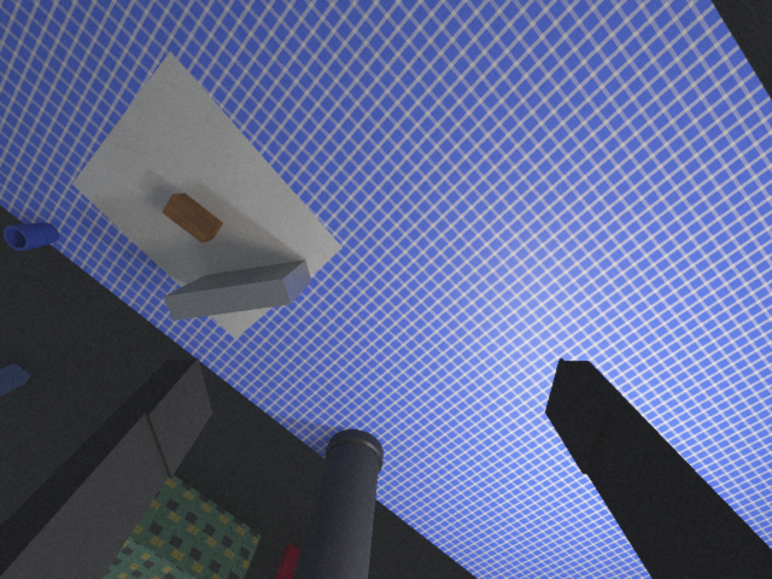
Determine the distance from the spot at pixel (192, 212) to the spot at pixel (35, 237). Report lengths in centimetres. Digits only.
20.6
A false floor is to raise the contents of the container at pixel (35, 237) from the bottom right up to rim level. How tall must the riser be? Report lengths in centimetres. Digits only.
3.7
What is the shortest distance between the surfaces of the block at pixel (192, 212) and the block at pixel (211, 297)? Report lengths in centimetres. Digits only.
4.4
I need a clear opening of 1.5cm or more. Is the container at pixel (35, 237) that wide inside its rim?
Yes.
